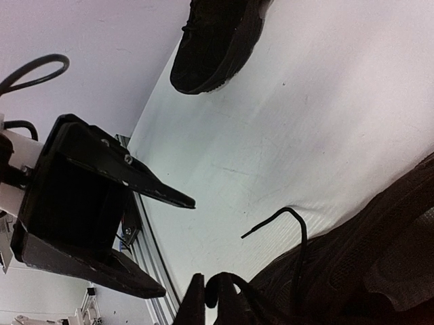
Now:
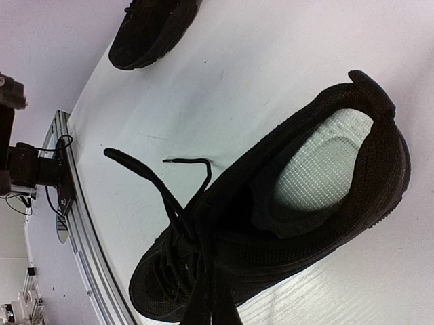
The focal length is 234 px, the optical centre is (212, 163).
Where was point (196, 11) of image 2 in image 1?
[262, 26]
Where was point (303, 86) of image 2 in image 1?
[402, 114]
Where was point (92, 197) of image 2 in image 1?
[160, 228]
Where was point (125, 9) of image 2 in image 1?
[182, 28]
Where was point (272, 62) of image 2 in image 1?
[363, 85]
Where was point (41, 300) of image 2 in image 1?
[100, 319]
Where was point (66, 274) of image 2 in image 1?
[130, 301]
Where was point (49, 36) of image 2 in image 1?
[100, 60]
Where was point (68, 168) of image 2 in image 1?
[132, 196]
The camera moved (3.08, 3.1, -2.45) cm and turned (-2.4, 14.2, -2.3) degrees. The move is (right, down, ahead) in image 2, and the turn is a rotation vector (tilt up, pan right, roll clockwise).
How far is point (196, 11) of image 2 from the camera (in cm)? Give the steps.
Same point in image 1: (262, 26)
Lens distortion: too large to triangulate
Estimated depth: about 30.9 cm
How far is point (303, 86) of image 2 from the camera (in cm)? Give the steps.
Same point in image 1: (402, 114)
Lens distortion: too large to triangulate
Estimated depth: about 20.0 cm
